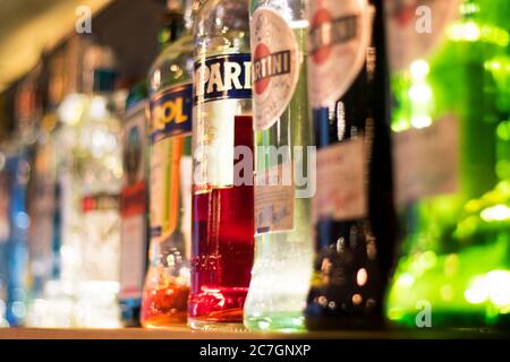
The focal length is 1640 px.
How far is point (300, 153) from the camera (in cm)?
121.0
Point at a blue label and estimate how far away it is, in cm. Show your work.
Pixel: (171, 112)
Opposite edges: (153, 143), (187, 84)
Apparent span = sqrt((187 - 153)**2 + (143 - 84)**2) = 68 px
Real span ~ 5.9 cm
Distance = focal length * real span / apparent span = 1640 * 5.9 / 68 = 142.3 cm
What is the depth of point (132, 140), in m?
1.689
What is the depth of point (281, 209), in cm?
120.0
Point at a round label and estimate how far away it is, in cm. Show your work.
Pixel: (272, 66)
Opposite edges: (269, 127), (273, 10)
Apparent span = sqrt((273 - 269)**2 + (127 - 10)**2) = 117 px
Real span ~ 8.7 cm
Distance = focal length * real span / apparent span = 1640 * 8.7 / 117 = 121.9 cm
